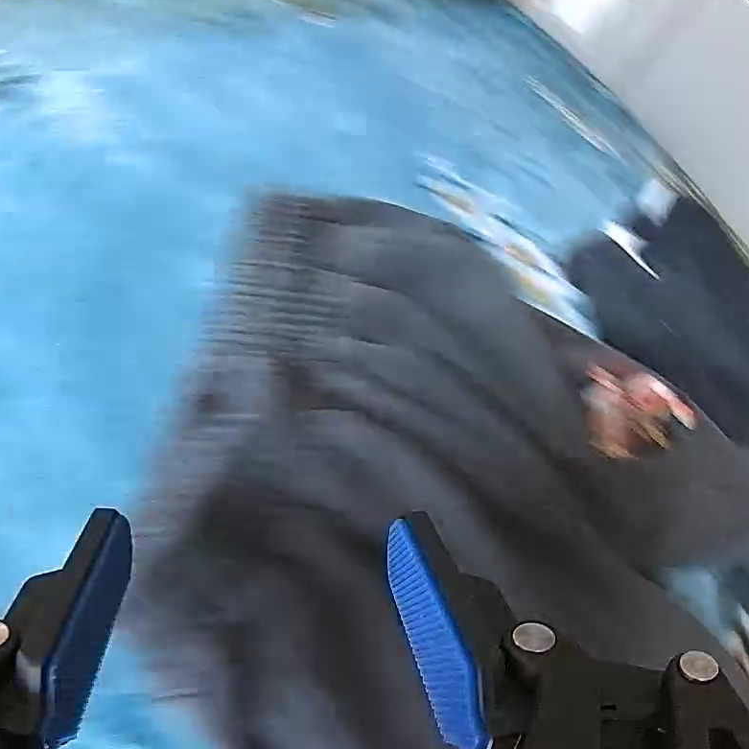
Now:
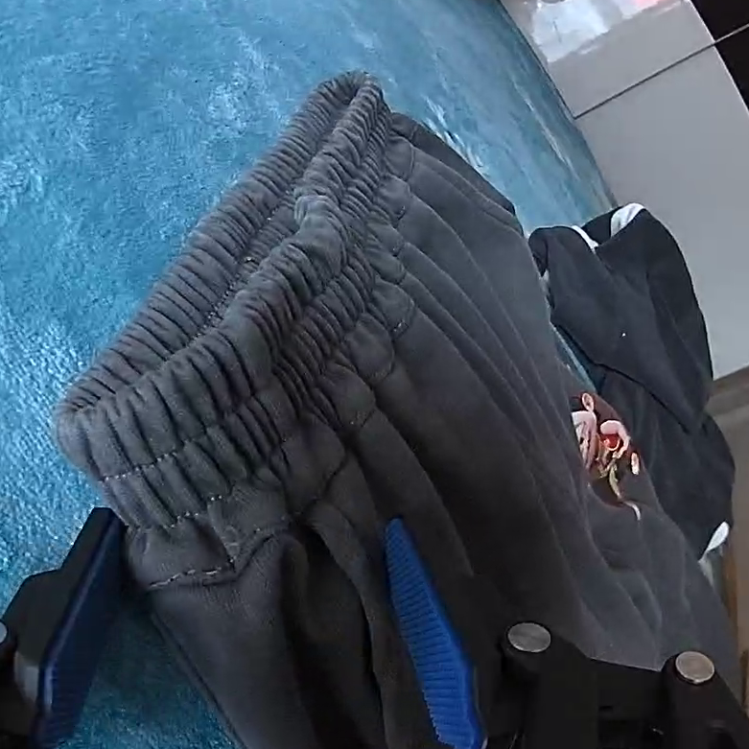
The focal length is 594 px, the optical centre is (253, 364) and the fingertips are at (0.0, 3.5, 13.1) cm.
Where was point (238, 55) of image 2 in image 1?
[216, 210]
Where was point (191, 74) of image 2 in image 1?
[175, 254]
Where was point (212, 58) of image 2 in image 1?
[192, 227]
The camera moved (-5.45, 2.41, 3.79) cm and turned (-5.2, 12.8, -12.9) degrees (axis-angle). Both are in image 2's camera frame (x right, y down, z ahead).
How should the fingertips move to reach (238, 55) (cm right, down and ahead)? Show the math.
In image 1: (216, 210)
Lens distortion: noticeable, but triangulation still works here
Corrected for the turn = (216, 210) rotated by (5.2, -12.8, 12.9) degrees = (121, 125)
Parallax in x = 121 − 238 = -117 px
Pixels from centre = 121 − 253 = -132 px
Depth = (focal length × move right − pixels from centre × move ahead) / parallax = (594 × (-5.45) − (-132) × 3.79) / (-117) = (-3237.3 − (-500.28)) / (-117) = -2737.02 / (-117) = 23.4 cm
Right of the camera ≈ -0.6 cm
Down from the camera ≈ -13.5 cm
Offset = (right, down, depth) − fingertips = (-0.6, -13.5, 23.4) − (0.0, 3.5, 13.1) = (-0.6, -17.0, 10.3) cm
Would the fingertips close on that exact spot? no
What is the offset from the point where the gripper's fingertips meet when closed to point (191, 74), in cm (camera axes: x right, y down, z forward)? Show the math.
In image 1: (175, 254)
Lens distortion: noticeable, but triangulation still works here
Corrected for the turn = (175, 254) rotated by (5.2, -12.8, 12.9) degrees = (67, 158)
Parallax in x = 67 − 191 = -124 px
Pixels from centre = 67 − 253 = -186 px
Depth = (focal length × move right − pixels from centre × move ahead) / parallax = (594 × (-5.45) − (-186) × 3.79) / (-124) = (-3237.3 − (-704.94)) / (-124) = -2532.36 / (-124) = 20.4 cm
Right of the camera ≈ -2.3 cm
Down from the camera ≈ -10.9 cm
Offset = (right, down, depth) − fingertips = (-2.3, -10.9, 20.4) − (0.0, 3.5, 13.1) = (-2.3, -14.4, 7.3) cm
Would the fingertips close on that exact spot? no
